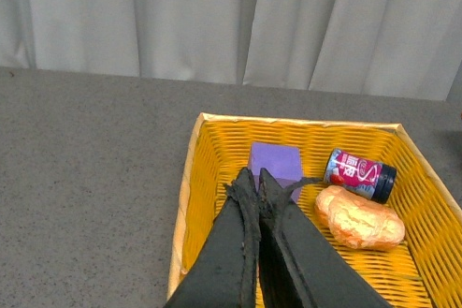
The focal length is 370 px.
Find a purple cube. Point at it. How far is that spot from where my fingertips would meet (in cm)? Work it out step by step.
Where the fingertips would meet: pixel (251, 179), depth: about 10.2 cm
Purple cube: pixel (281, 160), depth: about 43.7 cm
Ahead = object depth - fingertip depth = 43.7 - 10.2 = 33.5 cm
Right of the fingertips: about 7.0 cm
Down from the fingertips: about 3.8 cm
Straight-line distance = sqrt(ahead^2 + right^2 + down^2) = sqrt(33.5^2 + 7.0^2 + 3.8^2) = 34.4 cm
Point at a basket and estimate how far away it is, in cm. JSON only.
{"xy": [441, 277], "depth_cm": 37.1}
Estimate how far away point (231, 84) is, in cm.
72.1
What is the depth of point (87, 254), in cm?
39.9
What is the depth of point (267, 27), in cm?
63.6
